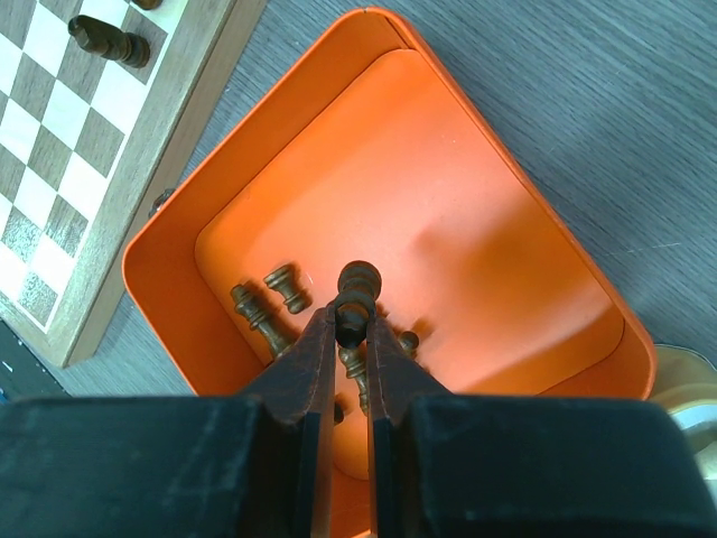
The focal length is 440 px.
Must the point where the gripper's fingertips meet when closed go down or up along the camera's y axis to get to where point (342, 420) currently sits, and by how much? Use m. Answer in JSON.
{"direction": "down", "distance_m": 0.071}

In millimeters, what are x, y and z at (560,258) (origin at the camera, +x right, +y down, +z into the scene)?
(94, -5, 206)

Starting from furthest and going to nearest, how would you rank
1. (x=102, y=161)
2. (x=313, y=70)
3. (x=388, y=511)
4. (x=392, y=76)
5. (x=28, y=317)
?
1. (x=28, y=317)
2. (x=102, y=161)
3. (x=392, y=76)
4. (x=313, y=70)
5. (x=388, y=511)

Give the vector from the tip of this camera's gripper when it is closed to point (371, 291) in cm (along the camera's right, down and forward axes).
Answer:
(0.7, -1.0, 0.7)

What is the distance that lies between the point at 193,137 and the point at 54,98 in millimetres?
90

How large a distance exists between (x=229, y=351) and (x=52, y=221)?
14.7 cm

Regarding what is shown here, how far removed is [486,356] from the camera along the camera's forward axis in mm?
225

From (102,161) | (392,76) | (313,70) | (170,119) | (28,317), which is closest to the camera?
(313,70)

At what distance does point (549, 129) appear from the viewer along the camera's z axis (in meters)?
0.200

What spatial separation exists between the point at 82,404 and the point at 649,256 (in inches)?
8.76

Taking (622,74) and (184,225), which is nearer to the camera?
(622,74)

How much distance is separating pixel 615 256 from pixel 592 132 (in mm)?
57

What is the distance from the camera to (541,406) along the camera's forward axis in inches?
1.34

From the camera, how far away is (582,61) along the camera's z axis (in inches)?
7.53

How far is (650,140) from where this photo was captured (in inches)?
7.41

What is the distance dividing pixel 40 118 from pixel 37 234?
7.4 cm

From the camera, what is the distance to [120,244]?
26.8cm

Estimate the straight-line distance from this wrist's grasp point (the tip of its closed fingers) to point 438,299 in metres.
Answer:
0.091

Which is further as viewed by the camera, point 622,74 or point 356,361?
point 356,361

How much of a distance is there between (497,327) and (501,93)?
0.113 meters

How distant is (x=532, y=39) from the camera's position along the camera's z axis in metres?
0.196

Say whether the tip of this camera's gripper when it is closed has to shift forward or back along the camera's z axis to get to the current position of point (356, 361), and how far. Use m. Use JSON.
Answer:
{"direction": "forward", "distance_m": 0.089}

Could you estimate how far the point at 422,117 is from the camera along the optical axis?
216 mm

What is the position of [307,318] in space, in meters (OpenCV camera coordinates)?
(-0.031, 0.029, 0.256)

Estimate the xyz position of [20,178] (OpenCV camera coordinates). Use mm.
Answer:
(-220, -58, 282)

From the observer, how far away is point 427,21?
8.24 inches

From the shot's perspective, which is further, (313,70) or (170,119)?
(170,119)
